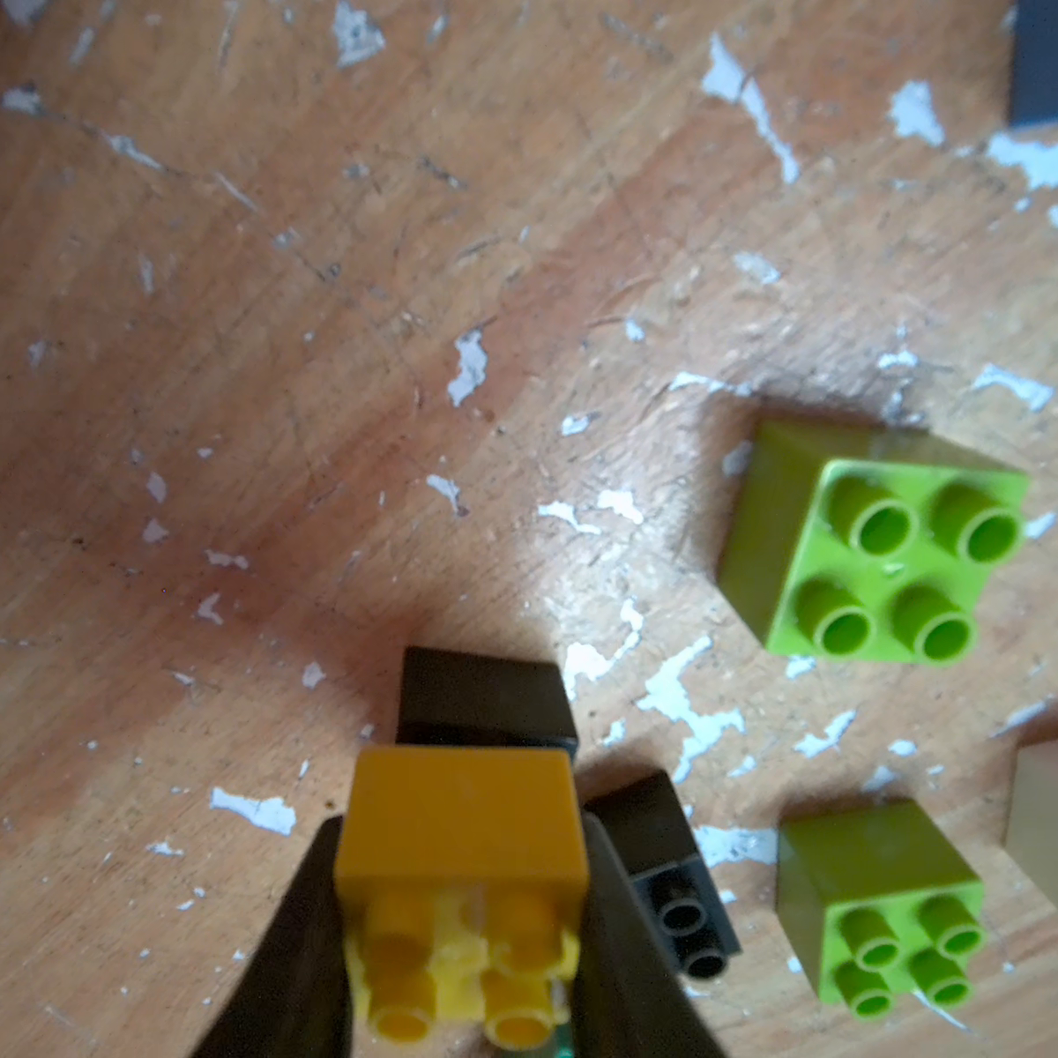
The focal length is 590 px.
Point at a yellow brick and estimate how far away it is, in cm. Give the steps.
Location: (458, 872)
Endpoints: (339, 894), (583, 900)
Span in the image = √((583 - 339)² + (900 - 894)²) = 244 px
Actual span ≈ 3.0 cm
Depth = focal length · actual span / span in the image = 590 · 3.0 / 244 = 7.3 cm
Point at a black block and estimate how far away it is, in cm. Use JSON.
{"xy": [641, 813], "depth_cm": 12.5}
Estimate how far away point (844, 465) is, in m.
0.09
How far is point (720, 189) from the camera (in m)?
0.09
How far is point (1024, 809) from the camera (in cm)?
13.4
